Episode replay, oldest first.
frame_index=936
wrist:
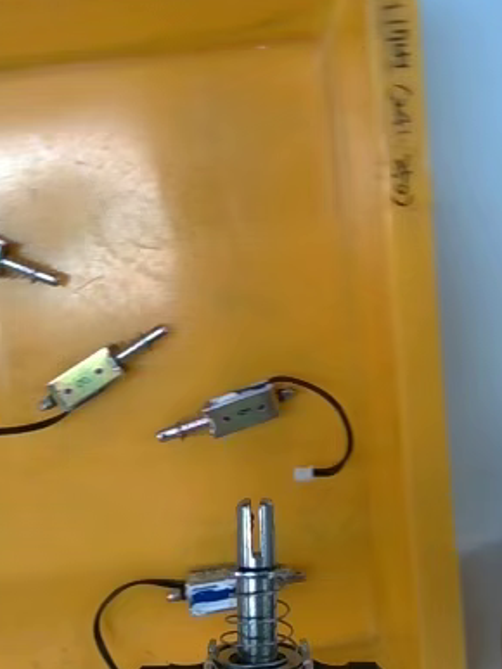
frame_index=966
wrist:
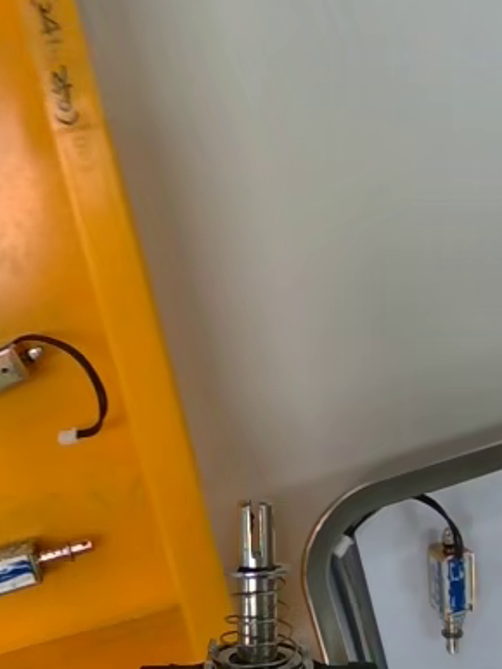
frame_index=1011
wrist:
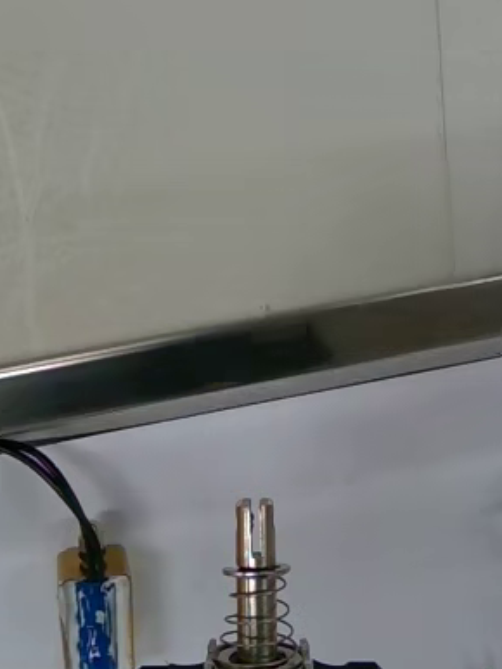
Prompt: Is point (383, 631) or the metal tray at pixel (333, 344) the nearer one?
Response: the metal tray at pixel (333, 344)

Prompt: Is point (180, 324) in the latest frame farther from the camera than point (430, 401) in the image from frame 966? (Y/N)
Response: N

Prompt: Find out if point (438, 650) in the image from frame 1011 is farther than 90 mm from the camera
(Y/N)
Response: Y

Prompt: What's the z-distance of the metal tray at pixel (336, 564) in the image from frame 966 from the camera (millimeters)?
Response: about 284 mm

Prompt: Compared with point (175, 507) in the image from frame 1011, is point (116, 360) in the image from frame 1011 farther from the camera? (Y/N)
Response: N

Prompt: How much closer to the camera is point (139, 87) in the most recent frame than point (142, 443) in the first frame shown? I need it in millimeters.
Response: 152 mm

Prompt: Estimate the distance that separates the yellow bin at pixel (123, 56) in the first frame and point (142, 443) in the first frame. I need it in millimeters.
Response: about 161 mm

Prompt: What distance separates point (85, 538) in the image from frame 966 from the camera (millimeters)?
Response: about 288 mm

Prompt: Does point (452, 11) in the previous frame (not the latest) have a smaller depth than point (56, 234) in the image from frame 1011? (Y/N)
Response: N

